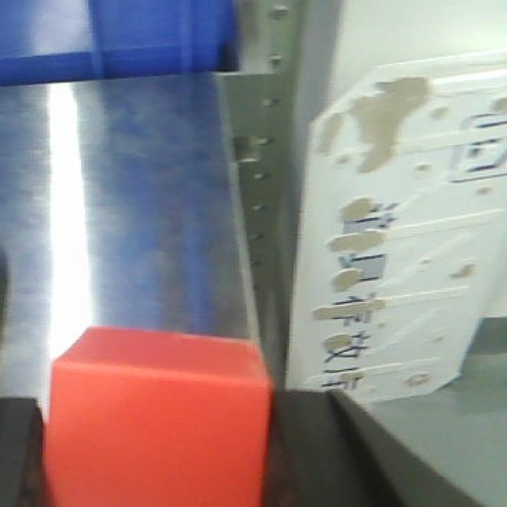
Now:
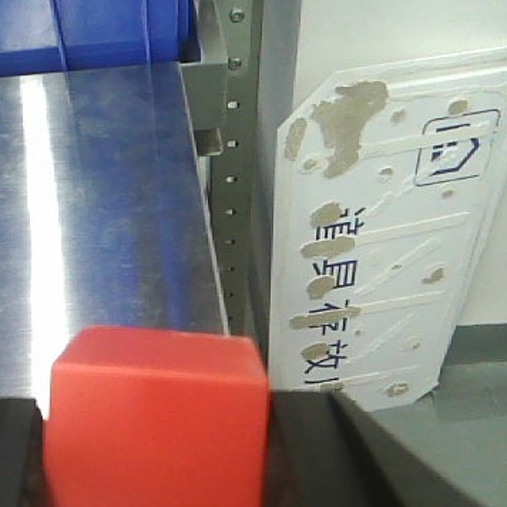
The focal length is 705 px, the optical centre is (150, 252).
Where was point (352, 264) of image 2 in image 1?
[380, 258]
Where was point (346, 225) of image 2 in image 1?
[377, 220]
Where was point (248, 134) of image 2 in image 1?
[282, 132]
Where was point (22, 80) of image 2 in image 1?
[55, 89]
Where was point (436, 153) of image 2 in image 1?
[475, 149]
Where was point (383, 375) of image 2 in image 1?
[405, 365]
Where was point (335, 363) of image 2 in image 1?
[356, 354]
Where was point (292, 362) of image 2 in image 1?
[313, 352]
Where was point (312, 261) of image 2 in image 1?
[339, 254]
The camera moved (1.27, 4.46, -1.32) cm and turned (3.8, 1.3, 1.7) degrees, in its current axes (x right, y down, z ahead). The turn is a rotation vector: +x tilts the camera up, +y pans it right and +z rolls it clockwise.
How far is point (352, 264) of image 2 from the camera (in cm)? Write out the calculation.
Same point in image 1: (380, 258)
Lens distortion: small
With the camera's turn undone = (380, 258) rotated by (-3.8, -1.3, -1.7) degrees = (364, 298)
Disparity in y = 298 − 264 = 34 px
Pixels from centre = 298 − 252 = 46 px
Depth = (focal length × move down − pixels from centre × move ahead) ÷ disparity = (705 × 4.46 − 46 × (-1.32)) ÷ 34 = (3144.3 − (-60.72)) ÷ 34 = 3205.02 ÷ 34 = 94.3 cm
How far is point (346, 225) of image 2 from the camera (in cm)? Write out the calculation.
Same point in image 1: (377, 220)
Lens distortion: small
With the camera's turn undone = (377, 220) rotated by (-3.8, -1.3, -1.7) degrees = (359, 260)
Disparity in y = 260 − 225 = 35 px
Pixels from centre = 260 − 252 = 8 px
Depth = (focal length × move down − pixels from centre × move ahead) ÷ disparity = (705 × 4.46 − 8 × (-1.32)) ÷ 35 = (3144.3 − (-10.56)) ÷ 35 = 3154.86 ÷ 35 = 90.1 cm
